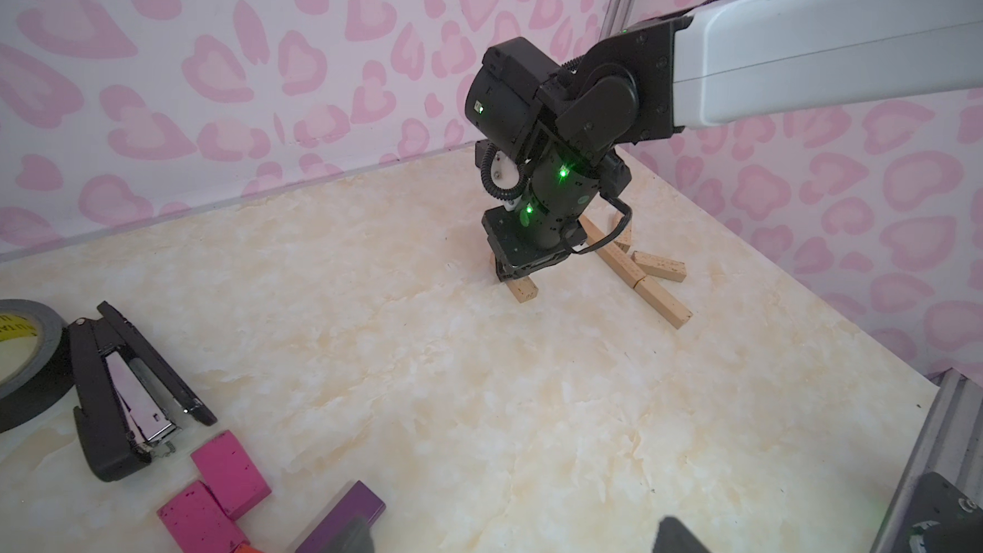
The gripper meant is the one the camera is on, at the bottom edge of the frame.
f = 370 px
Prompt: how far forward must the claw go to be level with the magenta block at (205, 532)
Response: 109 mm

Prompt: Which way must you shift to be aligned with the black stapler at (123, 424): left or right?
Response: Left

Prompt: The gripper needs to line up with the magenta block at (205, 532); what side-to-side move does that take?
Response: 217 mm left

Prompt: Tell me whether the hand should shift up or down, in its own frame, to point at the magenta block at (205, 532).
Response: Down

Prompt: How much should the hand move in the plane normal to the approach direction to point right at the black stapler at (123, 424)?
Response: 294 mm left / 103 mm down

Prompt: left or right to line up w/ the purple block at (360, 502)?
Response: Left

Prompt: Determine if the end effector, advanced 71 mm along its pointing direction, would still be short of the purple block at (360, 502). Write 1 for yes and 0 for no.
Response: 1

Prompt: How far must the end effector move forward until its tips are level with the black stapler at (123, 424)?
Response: 157 mm

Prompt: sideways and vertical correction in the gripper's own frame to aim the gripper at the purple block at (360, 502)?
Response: 119 mm left / 161 mm down

